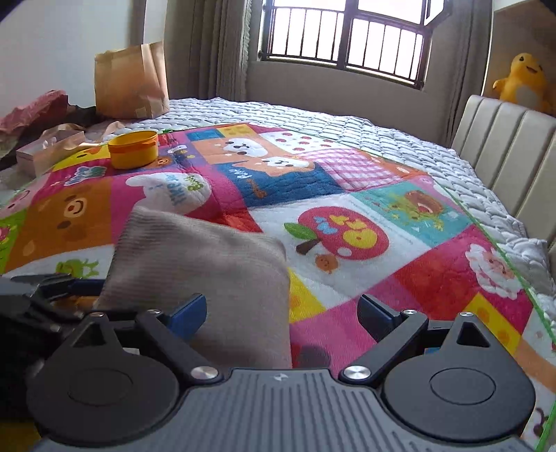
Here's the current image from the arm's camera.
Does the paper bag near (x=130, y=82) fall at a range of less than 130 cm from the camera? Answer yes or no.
yes
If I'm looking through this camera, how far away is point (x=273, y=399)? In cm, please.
5 cm
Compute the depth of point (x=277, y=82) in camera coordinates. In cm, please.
187 cm
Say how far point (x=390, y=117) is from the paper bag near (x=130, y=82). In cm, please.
178 cm
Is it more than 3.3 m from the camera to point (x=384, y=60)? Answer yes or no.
no
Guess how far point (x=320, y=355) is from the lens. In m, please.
0.19 m
